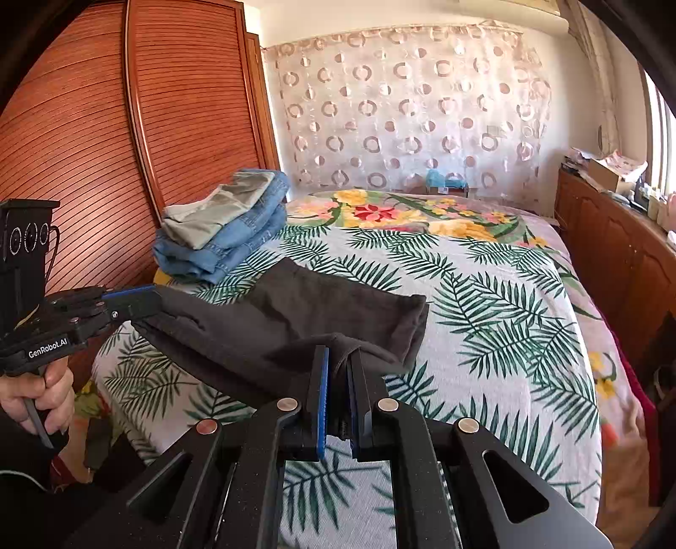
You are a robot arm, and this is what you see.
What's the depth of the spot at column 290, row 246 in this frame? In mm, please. about 497 mm
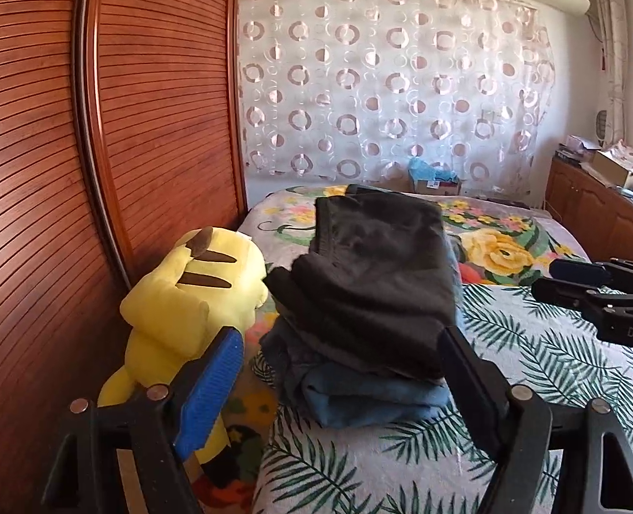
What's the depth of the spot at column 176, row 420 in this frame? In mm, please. about 66 mm
